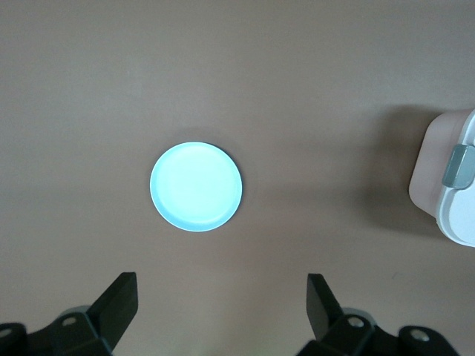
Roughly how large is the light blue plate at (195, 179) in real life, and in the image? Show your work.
Actual span: about 18.5 cm
Edge pixels: (163, 154), (228, 219)
Apparent span = sqrt((228 - 163)^2 + (219 - 154)^2) = 92 px
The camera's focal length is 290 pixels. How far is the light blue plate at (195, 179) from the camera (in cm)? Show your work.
Distance = focal length * actual span / apparent span = 290 * 18.5 / 92 = 58.3 cm
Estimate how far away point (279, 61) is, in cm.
54.2
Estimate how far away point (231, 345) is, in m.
0.68
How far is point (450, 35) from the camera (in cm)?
52.4
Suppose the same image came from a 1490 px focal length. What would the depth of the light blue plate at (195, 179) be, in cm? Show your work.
Distance = focal length * actual span / apparent span = 1490 * 18.5 / 92 = 299.6 cm
